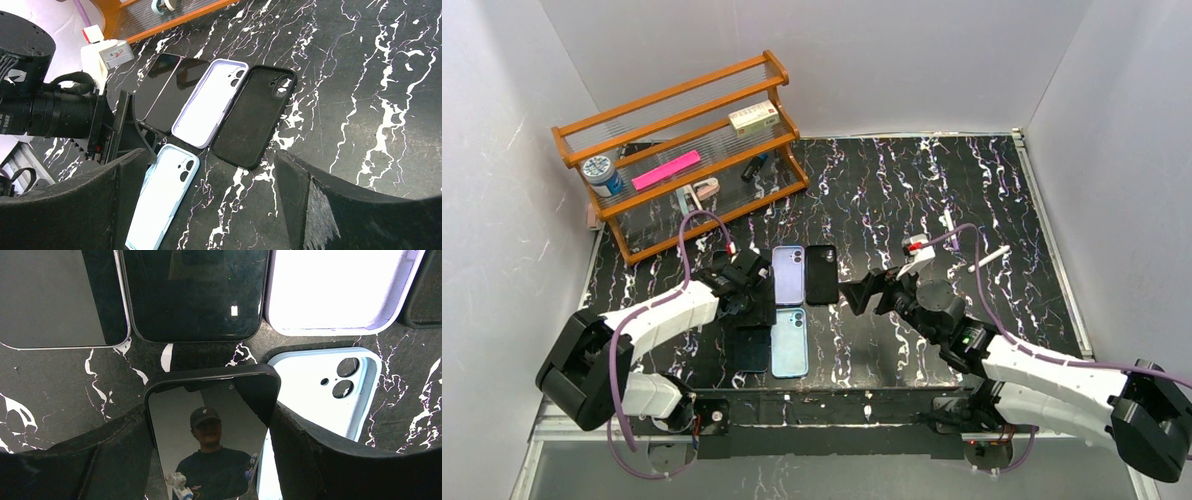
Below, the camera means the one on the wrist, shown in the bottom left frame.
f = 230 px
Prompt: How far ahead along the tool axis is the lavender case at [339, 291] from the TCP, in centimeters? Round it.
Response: 3 cm

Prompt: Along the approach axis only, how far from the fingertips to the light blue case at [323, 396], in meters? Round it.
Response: 0.01 m

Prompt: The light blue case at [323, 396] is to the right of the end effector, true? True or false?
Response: true

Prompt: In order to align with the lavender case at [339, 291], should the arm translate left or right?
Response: right

